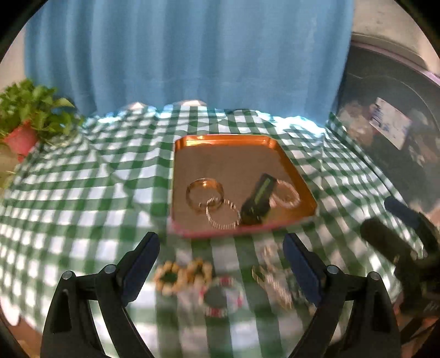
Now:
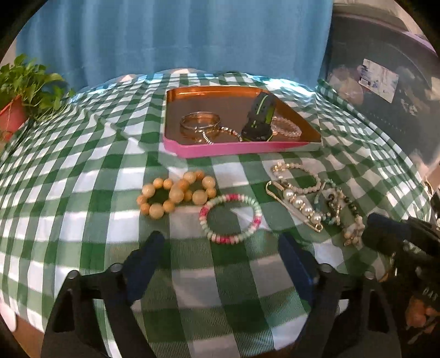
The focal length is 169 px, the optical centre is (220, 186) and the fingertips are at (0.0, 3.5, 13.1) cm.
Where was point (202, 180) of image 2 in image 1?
[202, 267]
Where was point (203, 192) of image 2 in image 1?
[202, 276]
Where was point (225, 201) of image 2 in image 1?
[218, 284]
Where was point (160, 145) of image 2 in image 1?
[168, 221]
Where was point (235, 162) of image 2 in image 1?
[231, 245]
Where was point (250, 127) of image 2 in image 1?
[248, 211]
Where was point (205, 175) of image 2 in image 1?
[205, 261]
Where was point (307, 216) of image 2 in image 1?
[280, 298]
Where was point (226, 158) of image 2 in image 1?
[223, 240]
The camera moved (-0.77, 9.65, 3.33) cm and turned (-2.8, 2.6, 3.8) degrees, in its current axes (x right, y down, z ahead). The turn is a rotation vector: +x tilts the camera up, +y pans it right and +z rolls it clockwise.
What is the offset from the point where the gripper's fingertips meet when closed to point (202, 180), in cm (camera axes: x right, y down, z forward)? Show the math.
Match in image 1: (202, 267)
Lens distortion: too large to triangulate
Estimated depth ≈ 16.0 cm
Right of the camera = (x - centre x) * depth / focal length = (202 - 220) * 16.0 / 169 = -1.7 cm
Down from the camera = (y - centre y) * depth / focal length = (180 - 186) * 16.0 / 169 = -0.6 cm
From the fingertips = (right, down, depth) - fingertips = (-1.7, -0.6, 16.0) - (0.0, 3.5, 13.1) = (-1.7, -4.1, 2.9) cm
Between the fingers? no
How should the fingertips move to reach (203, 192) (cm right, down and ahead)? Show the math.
Match in image 1: (202, 276)
Lens distortion: too large to triangulate
Estimated depth ≈ 15.0 cm
Right of the camera = (x - centre x) * depth / focal length = (203 - 220) * 15.0 / 169 = -1.5 cm
Down from the camera = (y - centre y) * depth / focal length = (192 - 186) * 15.0 / 169 = 0.5 cm
From the fingertips = (right, down, depth) - fingertips = (-1.5, 0.5, 15.0) - (0.0, 3.5, 13.1) = (-1.5, -3.0, 1.9) cm
Between the fingers? no
